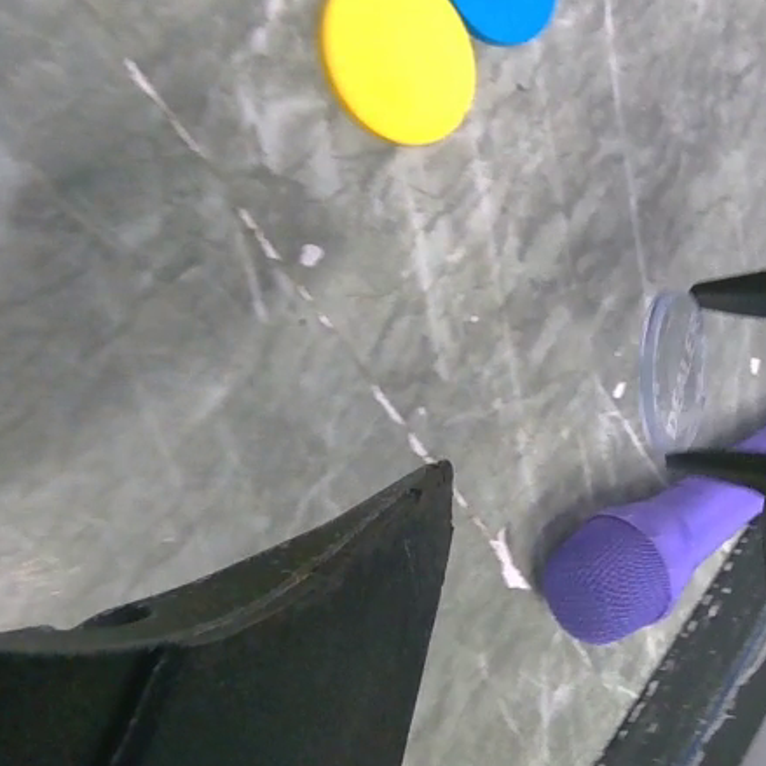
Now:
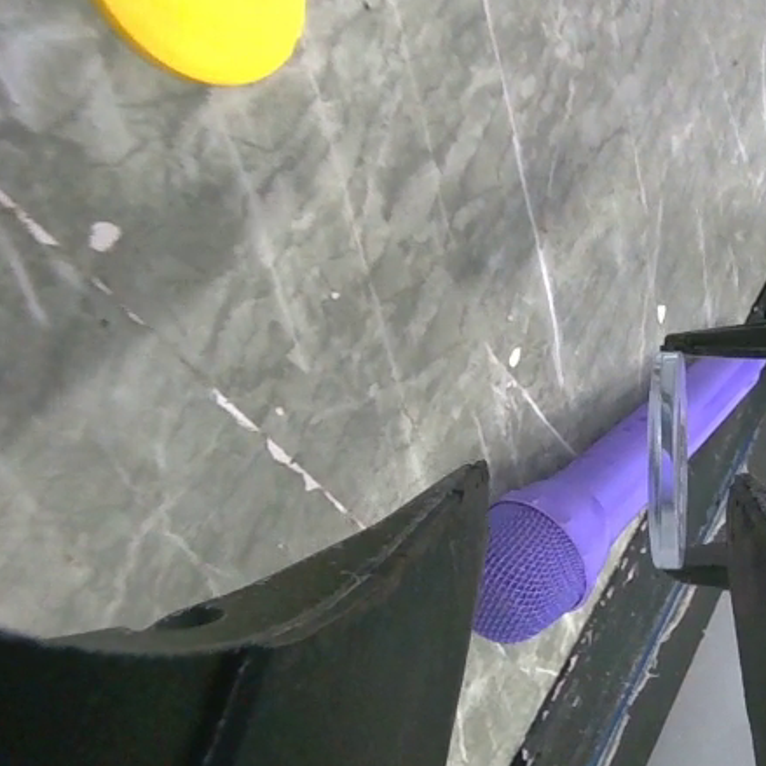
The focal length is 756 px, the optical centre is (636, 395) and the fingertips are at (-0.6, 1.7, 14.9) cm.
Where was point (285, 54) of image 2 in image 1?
[455, 123]
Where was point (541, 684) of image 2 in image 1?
[622, 703]
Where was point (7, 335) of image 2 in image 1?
[238, 325]
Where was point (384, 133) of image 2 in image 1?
[525, 188]
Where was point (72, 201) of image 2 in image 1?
[293, 227]
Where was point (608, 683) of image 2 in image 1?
[684, 716]
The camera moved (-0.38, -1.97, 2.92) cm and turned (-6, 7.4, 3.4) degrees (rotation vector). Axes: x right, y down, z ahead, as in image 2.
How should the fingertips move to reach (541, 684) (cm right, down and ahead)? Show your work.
Same point in image 1: (622, 703)
Lens distortion: small
With the camera's turn undone = (622, 703) rotated by (6, -7.4, -3.4) degrees = (541, 620)
Shift in y = 620 − 684 = -64 px
Pixels from centre = 620 − 395 = 225 px
Depth = (focal length × move down − pixels from centre × move ahead) / shift = (756 × (-1.97) − 225 × 2.92) / (-64) = (-1489.32 − 657) / (-64) = -2146.32 / (-64) = 33.5 cm
Right of the camera = (x − centre x) × depth / focal length = (541 − 636) × 33.5 / 756 = -4.2 cm
Down from the camera = (y − centre y) × depth / focal length = (684 − 395) × 33.5 / 756 = 12.8 cm
Offset = (right, down, depth) − fingertips = (-4.2, 12.8, 33.5) − (-0.6, 1.7, 14.9) = (-3.6, 11.1, 18.6) cm
Is that point where the fingertips would close? no
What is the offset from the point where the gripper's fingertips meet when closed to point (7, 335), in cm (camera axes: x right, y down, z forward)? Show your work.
Same point in image 1: (238, 325)
Lens distortion: small
With the camera's turn undone = (238, 325) rotated by (6, -7.4, -3.4) degrees = (90, 264)
Shift in x = 90 − 7 = 83 px
Pixels from centre = 90 − 636 = -546 px
Depth = (focal length × move right − pixels from centre × move ahead) / shift = (756 × (-0.38) − (-546) × 2.92) / 83 = (-287.28 − (-1594.32)) / 83 = 1307.04 / 83 = 15.7 cm
Right of the camera ≈ -13.3 cm
Down from the camera ≈ -1.3 cm
Offset = (right, down, depth) − fingertips = (-13.3, -1.3, 15.7) − (-0.6, 1.7, 14.9) = (-12.7, -3.0, 0.8) cm
Is that point where the fingertips would close? no
